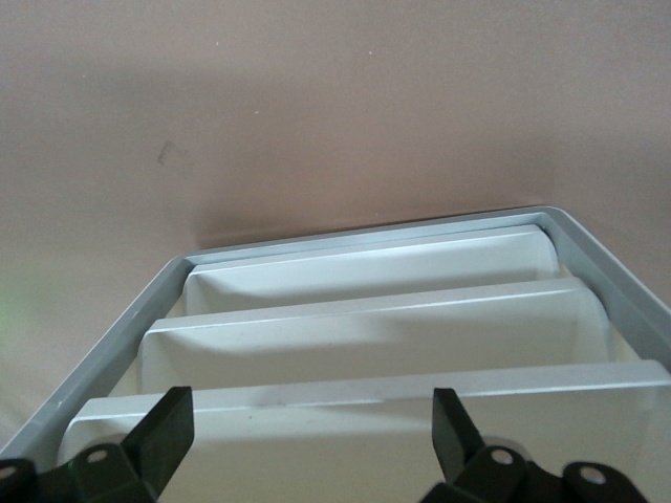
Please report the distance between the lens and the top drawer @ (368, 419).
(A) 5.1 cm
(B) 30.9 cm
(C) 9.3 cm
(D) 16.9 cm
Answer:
D
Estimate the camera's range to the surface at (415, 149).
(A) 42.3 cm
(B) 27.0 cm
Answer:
B
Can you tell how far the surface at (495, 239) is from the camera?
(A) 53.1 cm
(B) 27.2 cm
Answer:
B
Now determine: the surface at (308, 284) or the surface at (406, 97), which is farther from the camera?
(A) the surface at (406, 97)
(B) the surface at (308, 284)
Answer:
B
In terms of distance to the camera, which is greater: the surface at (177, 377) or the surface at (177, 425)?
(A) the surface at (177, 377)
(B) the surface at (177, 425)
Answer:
A
